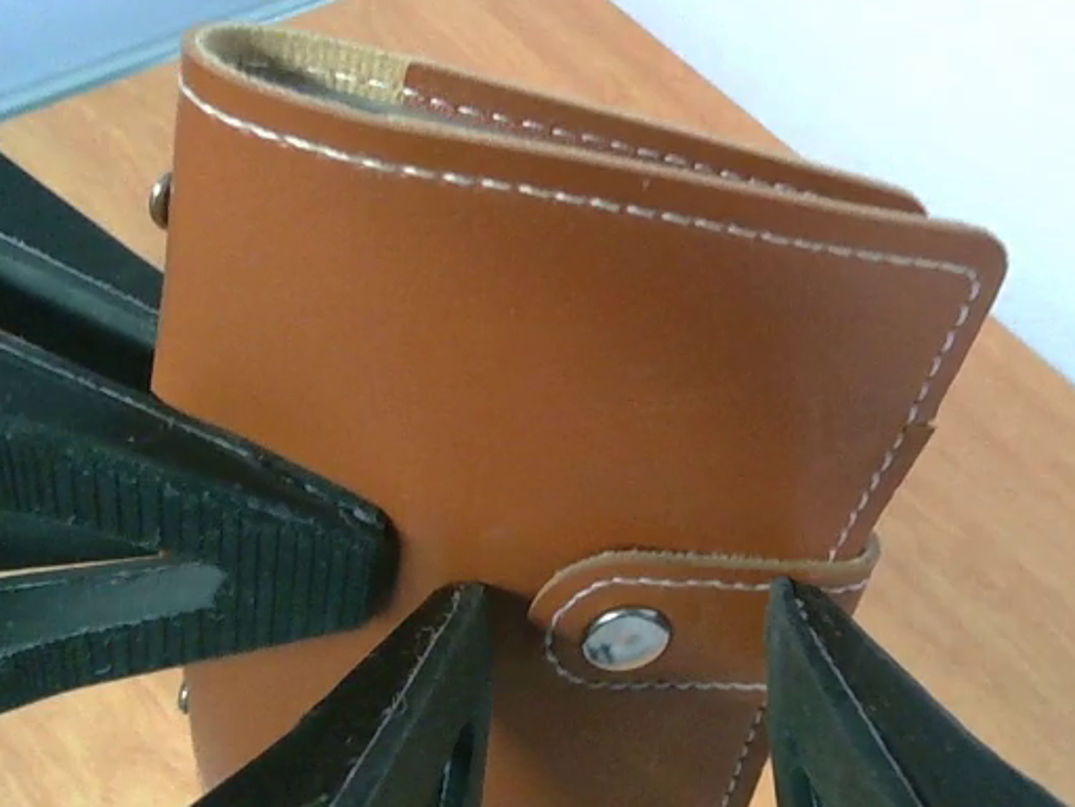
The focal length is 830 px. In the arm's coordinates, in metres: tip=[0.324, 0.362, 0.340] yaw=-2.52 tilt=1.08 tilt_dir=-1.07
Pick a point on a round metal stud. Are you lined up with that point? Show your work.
Round metal stud: pixel (630, 635)
Going straight down, the gripper lands at: (627, 627)
Offset right in the picture ≈ 0.000 m
Offset up in the picture ≈ -0.002 m
Picture right, in the arm's axes = (cos(yaw), sin(yaw)) = (cos(-2.52), sin(-2.52)) = (-0.813, -0.582)
Picture up, in the arm's axes = (-sin(yaw), cos(yaw)) = (0.582, -0.813)
Move = offset right × picture right + offset up × picture up = 0.000 × (-0.813, -0.582) + (-0.002) × (0.582, -0.813) = (-0.001, 0.002) m
New position = tip + move = (0.324, 0.362) + (-0.001, 0.002) = (0.323, 0.364) m
Distance to move = √((-0.001)² + 0.002²) = 0.002 m
Lined up (within 0.02 m)? 0.002 < 0.02, so yes
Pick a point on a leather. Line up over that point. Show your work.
Leather: pixel (574, 335)
Going straight down, the gripper lands at: (627, 627)
Offset right in the picture ≈ -0.013 m
Offset up in the picture ≈ 0.014 m
Picture right, in the arm's axes = (cos(yaw), sin(yaw)) = (cos(-2.52), sin(-2.52)) = (-0.813, -0.582)
Picture up, in the arm's axes = (-sin(yaw), cos(yaw)) = (0.582, -0.813)
Move = offset right × picture right + offset up × picture up = -0.013 × (-0.813, -0.582) + 0.014 × (0.582, -0.813) = (0.019, -0.004) m
New position = tip + move = (0.324, 0.362) + (0.019, -0.004) = (0.343, 0.358) m
Distance to move = √(0.019² + (-0.004)²) = 0.019 m
Lined up to begin with (within 0.02 m)? 0.019 < 0.02, so yes
